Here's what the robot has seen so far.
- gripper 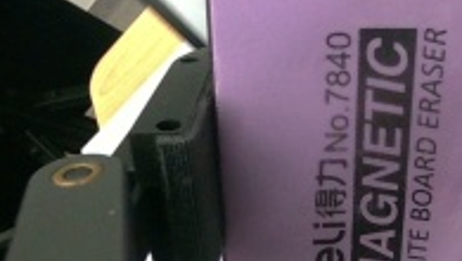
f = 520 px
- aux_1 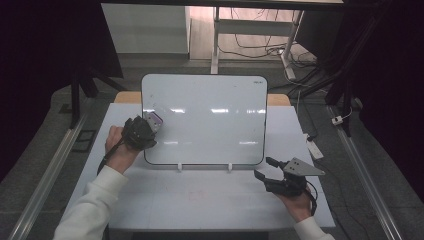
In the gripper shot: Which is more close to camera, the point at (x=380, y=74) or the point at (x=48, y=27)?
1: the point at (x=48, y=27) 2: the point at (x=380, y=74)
2: the point at (x=380, y=74)
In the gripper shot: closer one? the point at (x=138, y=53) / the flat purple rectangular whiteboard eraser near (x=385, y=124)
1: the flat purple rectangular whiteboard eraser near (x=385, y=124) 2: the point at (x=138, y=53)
1: the flat purple rectangular whiteboard eraser near (x=385, y=124)
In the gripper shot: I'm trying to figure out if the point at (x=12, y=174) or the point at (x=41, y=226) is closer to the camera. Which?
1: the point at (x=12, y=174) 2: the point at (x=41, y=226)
2: the point at (x=41, y=226)
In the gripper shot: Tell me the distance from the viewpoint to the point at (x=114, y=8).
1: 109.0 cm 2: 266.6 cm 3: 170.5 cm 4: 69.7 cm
3: 170.5 cm
